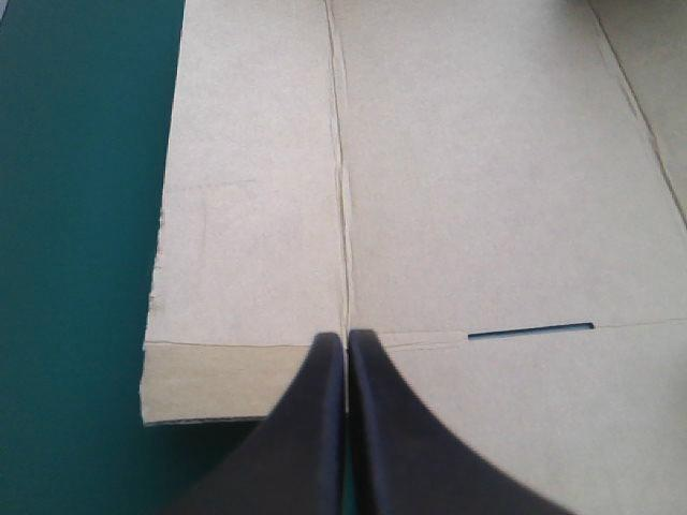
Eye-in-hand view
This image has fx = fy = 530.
Question: How far is pixel (434, 65) from where the picture was taken, in mm?
Answer: ~330 mm

Question: Can you estimate how far pixel (565, 303) is from pixel (542, 464), in mm?
Answer: ~73 mm

Question: What depth would a depth sensor at the camera report for pixel (542, 464), in mm?
Answer: ~223 mm

Question: Camera distance of pixel (629, 456), in mm?
Answer: ~220 mm

Question: What's the depth to pixel (90, 162), in mm?
Answer: ~333 mm

Question: What's the distance to pixel (303, 430) from the camera position, in mm?
Answer: ~78 mm

Question: What's the spatial distance between pixel (206, 172) and pixel (303, 430), in mm?
Answer: ~233 mm

Question: Measure how much further back pixel (206, 172) is relative to pixel (565, 303). Give it in mm.
Answer: ~39 mm

